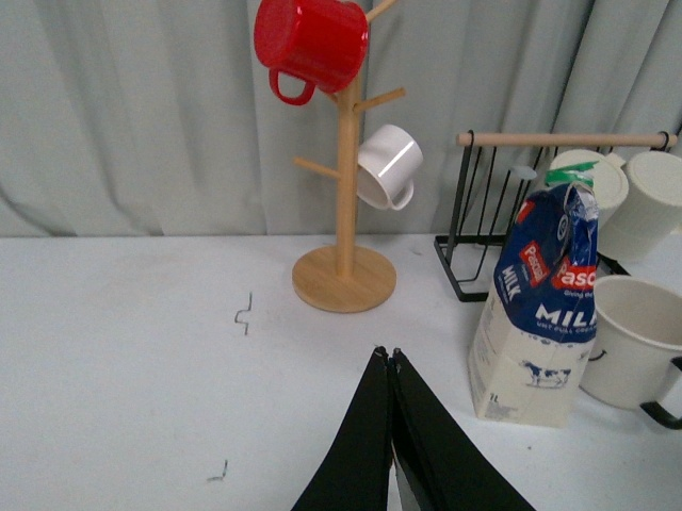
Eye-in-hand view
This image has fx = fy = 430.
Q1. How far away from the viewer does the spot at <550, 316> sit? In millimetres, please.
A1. Maybe 271 millimetres.

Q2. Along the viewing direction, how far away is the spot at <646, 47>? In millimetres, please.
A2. About 452 millimetres.

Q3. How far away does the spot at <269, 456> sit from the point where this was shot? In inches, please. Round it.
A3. 13 inches or so.

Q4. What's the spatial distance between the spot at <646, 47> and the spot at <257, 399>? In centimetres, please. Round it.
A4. Approximately 54 centimetres.

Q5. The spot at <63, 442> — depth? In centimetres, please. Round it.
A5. 34 centimetres.

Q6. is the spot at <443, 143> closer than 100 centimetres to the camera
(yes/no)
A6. yes

